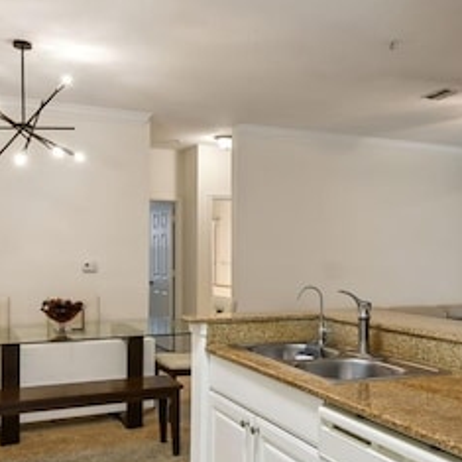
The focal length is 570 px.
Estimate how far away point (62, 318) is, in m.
3.977
